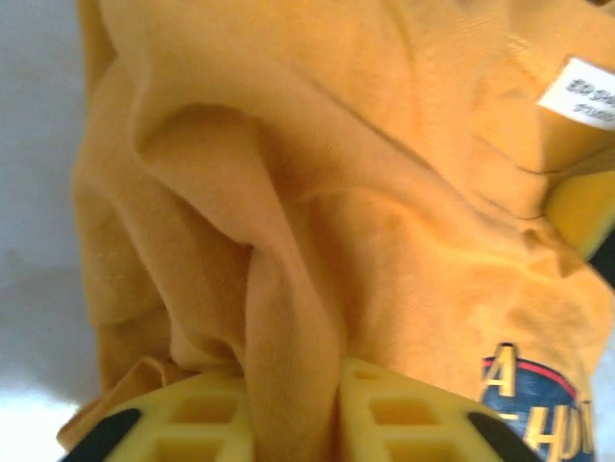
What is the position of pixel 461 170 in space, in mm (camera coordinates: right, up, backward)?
(50, 20, -117)

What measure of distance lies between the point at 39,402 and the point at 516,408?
164mm

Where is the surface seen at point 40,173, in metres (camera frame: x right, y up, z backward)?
(-0.061, 0.014, -0.088)

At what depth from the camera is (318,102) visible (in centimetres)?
8.7

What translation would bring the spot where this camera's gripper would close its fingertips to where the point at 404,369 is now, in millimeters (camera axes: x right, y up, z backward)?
(28, -3, -10)

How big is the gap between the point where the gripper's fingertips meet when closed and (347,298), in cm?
2.1

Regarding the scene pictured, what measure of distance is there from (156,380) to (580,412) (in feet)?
0.605

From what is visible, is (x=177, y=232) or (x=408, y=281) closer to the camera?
(x=177, y=232)

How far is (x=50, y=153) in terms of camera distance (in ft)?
0.289

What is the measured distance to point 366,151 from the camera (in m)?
0.093

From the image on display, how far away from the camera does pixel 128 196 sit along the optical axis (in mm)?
77

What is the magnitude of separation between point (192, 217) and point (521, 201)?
0.392 ft

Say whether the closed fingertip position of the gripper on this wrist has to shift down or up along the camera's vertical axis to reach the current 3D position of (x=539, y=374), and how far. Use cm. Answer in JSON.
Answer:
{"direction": "down", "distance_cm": 2.3}

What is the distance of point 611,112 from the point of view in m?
0.137

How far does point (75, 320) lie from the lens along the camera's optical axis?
0.095 metres

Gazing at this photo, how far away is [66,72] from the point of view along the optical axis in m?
0.087

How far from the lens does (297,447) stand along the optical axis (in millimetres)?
61

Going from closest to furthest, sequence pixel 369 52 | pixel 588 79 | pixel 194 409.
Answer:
pixel 194 409 → pixel 369 52 → pixel 588 79

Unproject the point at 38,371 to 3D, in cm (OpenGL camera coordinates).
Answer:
(-6.5, -3.4, -9.3)

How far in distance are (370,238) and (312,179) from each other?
0.072 ft

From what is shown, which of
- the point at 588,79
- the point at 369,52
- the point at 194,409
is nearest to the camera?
the point at 194,409

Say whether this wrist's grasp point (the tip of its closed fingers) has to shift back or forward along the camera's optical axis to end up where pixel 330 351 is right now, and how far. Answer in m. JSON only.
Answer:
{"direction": "back", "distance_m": 0.023}

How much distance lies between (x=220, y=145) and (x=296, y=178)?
0.071 ft

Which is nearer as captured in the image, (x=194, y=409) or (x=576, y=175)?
(x=194, y=409)

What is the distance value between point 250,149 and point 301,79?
2.2 centimetres

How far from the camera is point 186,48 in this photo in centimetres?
7.1
